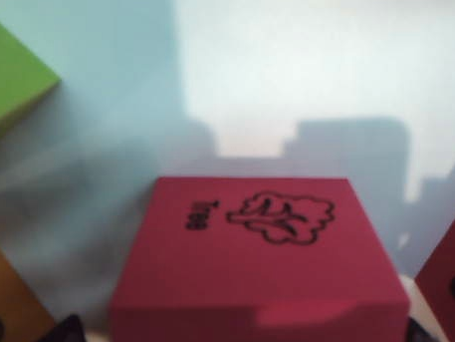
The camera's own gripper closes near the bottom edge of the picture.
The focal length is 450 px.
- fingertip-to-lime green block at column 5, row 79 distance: 6.9 centimetres
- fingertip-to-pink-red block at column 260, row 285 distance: 2.3 centimetres
